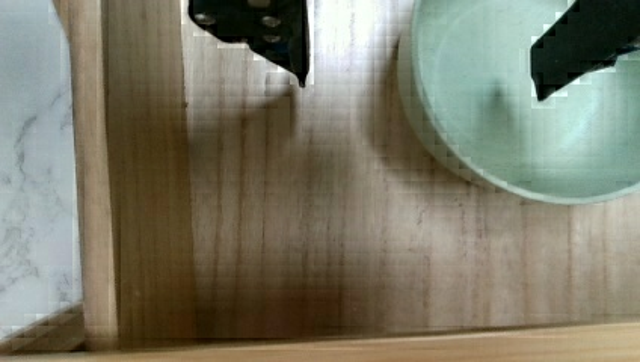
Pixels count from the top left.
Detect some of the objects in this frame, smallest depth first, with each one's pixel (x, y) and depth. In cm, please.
wooden drawer: [221, 198]; 20.5 cm
light green bowl: [467, 89]; 21.3 cm

